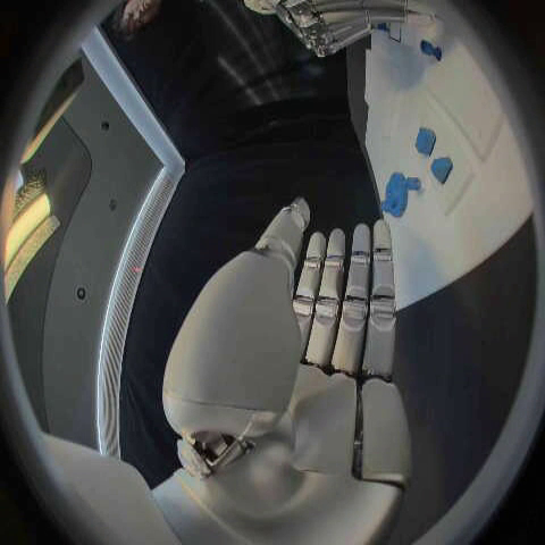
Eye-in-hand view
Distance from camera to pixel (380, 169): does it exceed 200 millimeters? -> Yes
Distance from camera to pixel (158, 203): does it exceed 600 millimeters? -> Yes
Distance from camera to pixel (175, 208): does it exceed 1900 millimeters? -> No
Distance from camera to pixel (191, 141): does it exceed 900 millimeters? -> Yes
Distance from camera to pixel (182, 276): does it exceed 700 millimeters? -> Yes
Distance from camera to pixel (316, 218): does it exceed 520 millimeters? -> Yes
